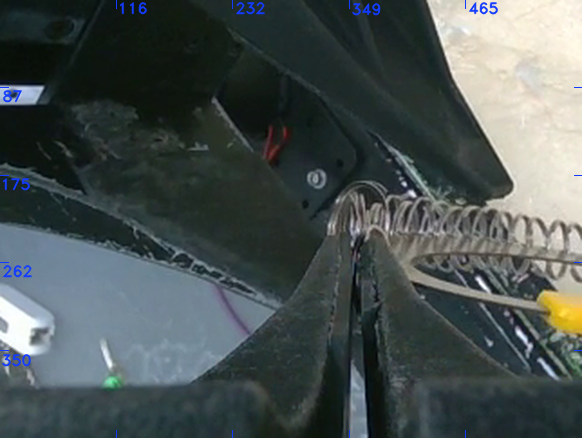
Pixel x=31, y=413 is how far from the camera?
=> 36 mm
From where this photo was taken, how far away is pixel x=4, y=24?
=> 147 mm
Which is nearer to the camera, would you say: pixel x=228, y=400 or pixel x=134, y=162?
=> Pixel x=228, y=400
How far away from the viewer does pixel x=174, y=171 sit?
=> 176 mm
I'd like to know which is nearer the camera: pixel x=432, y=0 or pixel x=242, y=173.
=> Pixel x=242, y=173
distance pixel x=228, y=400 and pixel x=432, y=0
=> 432 mm
